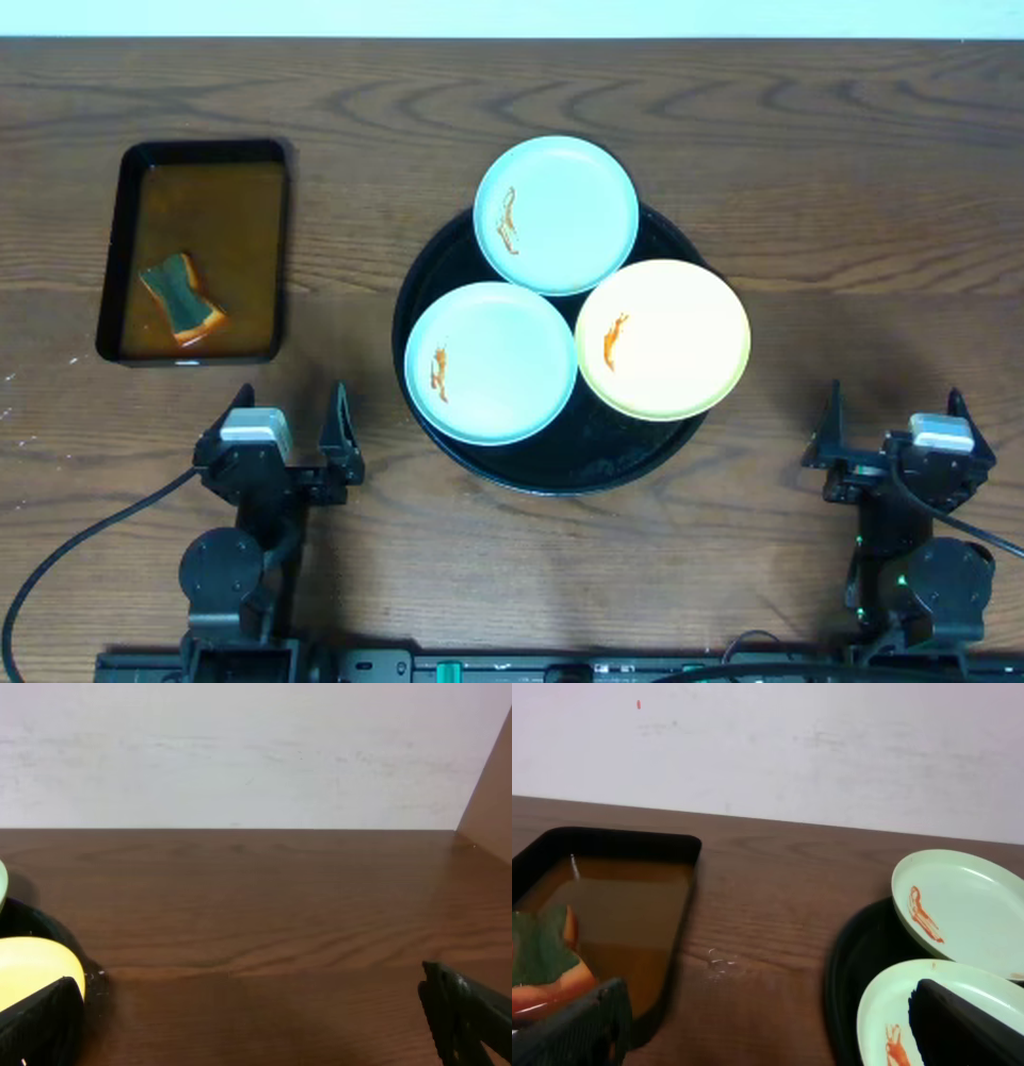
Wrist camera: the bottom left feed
depth of the spot at pixel (308, 954)
In inches, please.
Answer: 14.3
depth of the spot at pixel (347, 929)
In inches, please.
Answer: 16.1
depth of the spot at pixel (117, 867)
In inches, please.
Answer: 18.9
depth of the spot at pixel (335, 789)
In inches, please.
Answer: 24.9
